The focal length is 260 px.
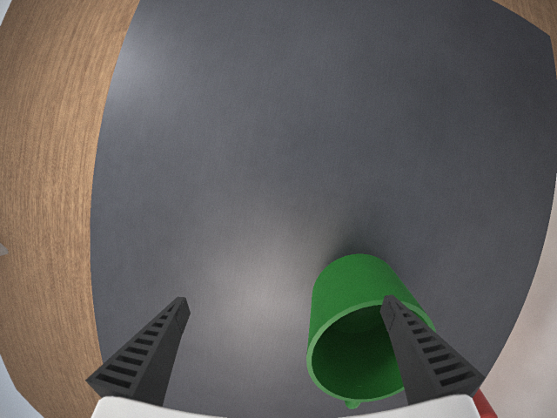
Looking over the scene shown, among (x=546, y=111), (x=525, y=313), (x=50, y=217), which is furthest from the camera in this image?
(x=50, y=217)

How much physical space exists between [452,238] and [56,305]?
243.7cm

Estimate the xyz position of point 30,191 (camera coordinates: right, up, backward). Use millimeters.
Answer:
(-1929, 139, -1386)

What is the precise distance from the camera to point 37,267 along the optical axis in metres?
1.461

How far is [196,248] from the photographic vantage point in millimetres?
236

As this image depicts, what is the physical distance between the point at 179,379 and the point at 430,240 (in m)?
0.322

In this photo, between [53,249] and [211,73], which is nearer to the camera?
[211,73]

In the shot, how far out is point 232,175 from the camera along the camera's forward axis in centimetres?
22.3

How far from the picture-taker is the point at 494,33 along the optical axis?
165mm

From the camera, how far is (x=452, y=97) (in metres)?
0.185

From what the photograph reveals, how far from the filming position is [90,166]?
1247 millimetres

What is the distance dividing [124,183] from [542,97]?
1.540 feet

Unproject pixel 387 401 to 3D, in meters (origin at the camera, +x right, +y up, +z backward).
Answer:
(0.125, -0.220, -0.225)

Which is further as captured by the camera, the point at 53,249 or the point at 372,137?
the point at 53,249

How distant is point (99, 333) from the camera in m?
0.278

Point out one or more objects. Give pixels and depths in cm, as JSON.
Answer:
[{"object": "mug", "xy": [358, 335], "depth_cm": 21.3}]

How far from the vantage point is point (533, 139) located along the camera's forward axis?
17.2 centimetres

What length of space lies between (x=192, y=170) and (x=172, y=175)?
22 mm
